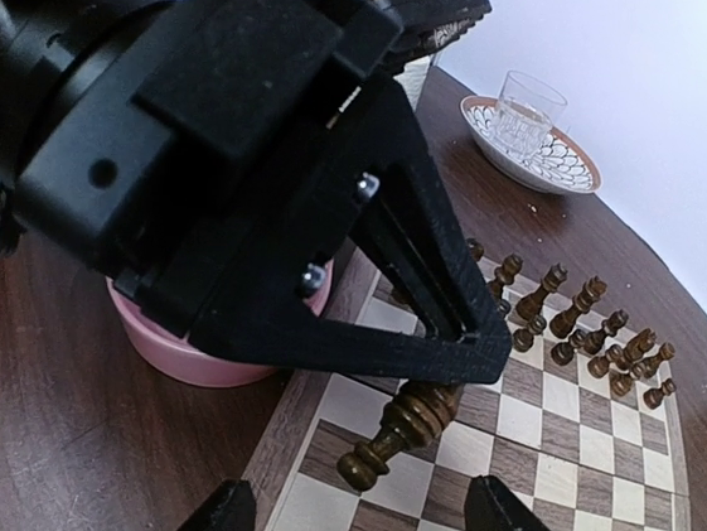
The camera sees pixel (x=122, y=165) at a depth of 41 mm.
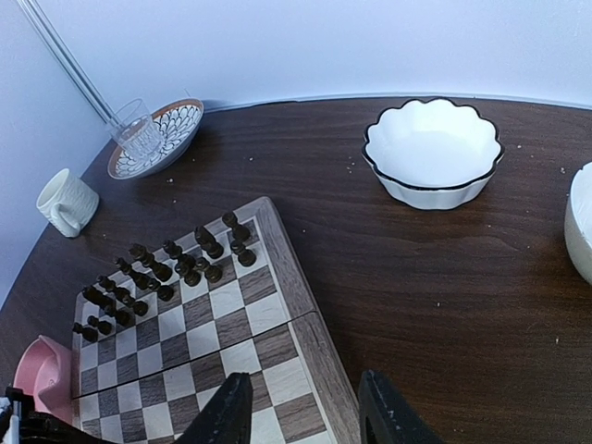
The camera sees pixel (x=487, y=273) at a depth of 229 mm.
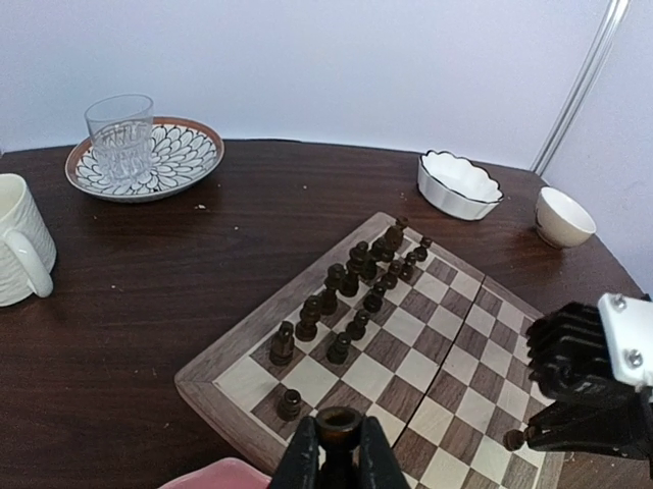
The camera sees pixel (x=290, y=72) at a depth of 482 mm.
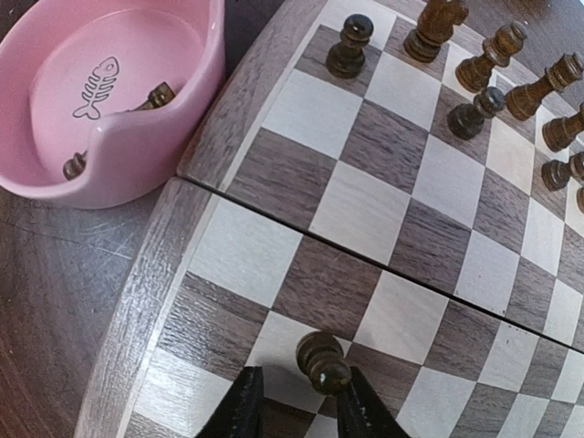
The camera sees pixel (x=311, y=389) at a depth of 96 mm.
